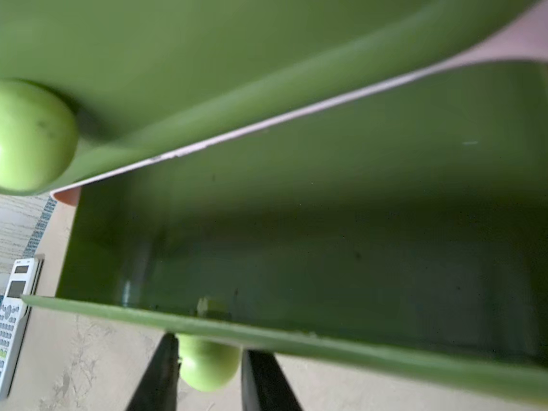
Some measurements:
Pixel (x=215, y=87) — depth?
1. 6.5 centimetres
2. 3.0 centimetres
1. 6.5 centimetres

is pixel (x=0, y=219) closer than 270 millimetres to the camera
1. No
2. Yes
1. No

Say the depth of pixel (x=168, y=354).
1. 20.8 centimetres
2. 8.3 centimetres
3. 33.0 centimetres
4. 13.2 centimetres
2. 8.3 centimetres

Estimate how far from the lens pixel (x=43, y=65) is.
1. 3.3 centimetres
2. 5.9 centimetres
2. 5.9 centimetres

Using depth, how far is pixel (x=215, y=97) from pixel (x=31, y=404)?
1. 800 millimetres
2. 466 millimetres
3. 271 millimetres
2. 466 millimetres

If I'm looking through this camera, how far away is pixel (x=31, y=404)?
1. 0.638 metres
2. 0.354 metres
2. 0.354 metres

